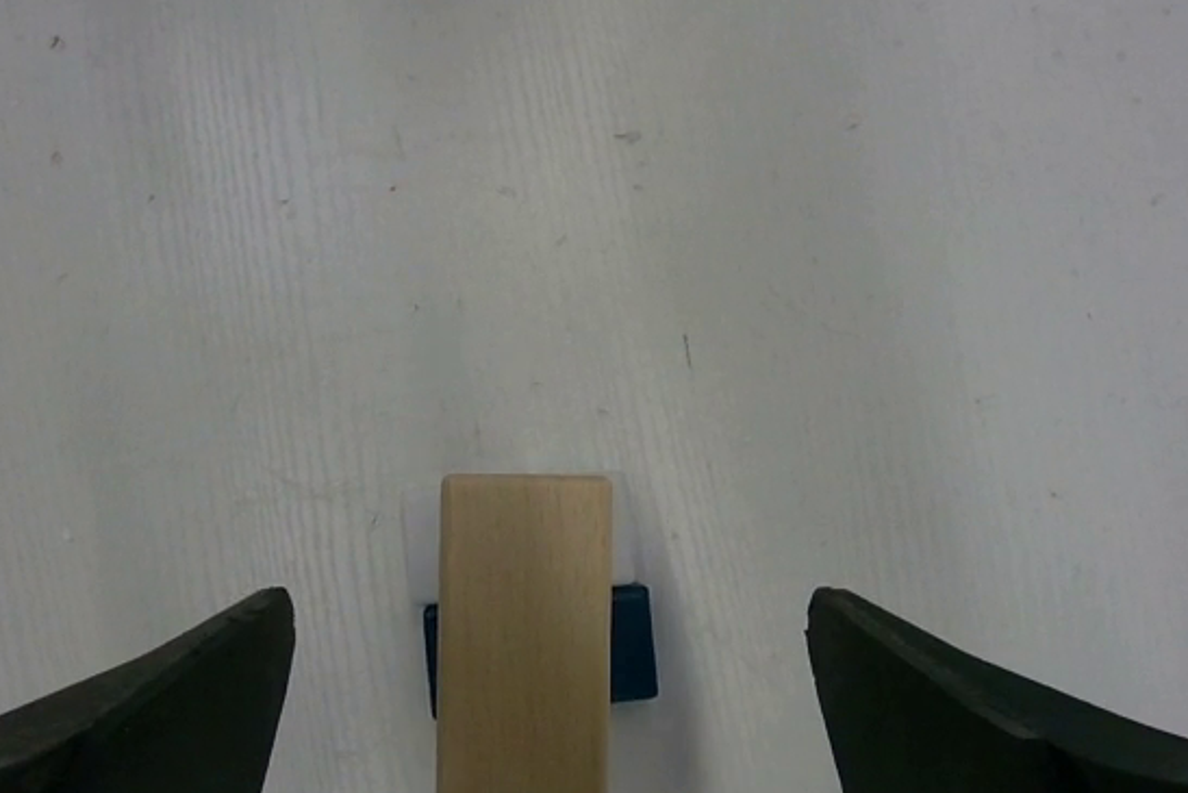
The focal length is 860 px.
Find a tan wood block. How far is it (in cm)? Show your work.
Position in the image: (526, 539)
Edges: (438, 643), (608, 646)
Size in pixels = sqrt((608 - 438)**2 + (646 - 643)**2) = 170 px
True size ~ 2.8 cm
Depth = focal length * true size / size in pixels = 860 * 2.8 / 170 = 14.2 cm
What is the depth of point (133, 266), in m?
0.229
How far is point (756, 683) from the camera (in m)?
0.235
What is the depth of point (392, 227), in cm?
23.3
